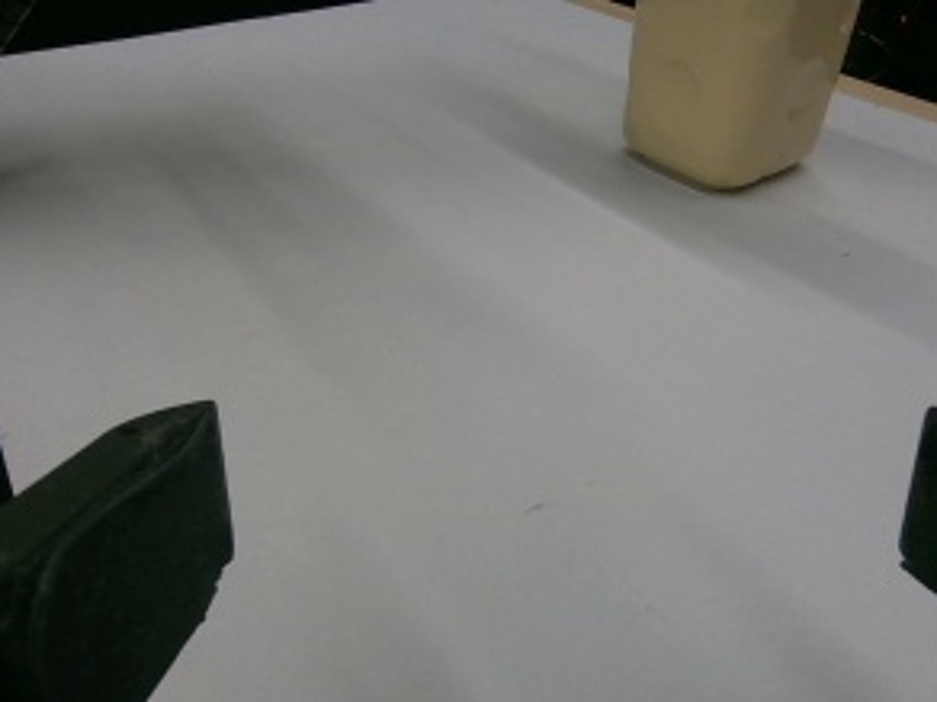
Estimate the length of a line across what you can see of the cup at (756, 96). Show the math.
Real size ≈ 9.6 cm
Edge pixels: (627, 96), (829, 96)
Apparent size = 829 - 627 = 202 px
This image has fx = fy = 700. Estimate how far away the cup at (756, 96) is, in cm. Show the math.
Distance from the camera = focal length * real size / apparent size = 700 * 9.6 / 202 = 33.3 cm
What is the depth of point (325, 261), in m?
0.299
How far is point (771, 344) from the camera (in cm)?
25.6
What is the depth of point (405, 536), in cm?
19.2
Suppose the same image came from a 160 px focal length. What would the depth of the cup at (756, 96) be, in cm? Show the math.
Distance from the camera = focal length * real size / apparent size = 160 * 9.6 / 202 = 7.6 cm
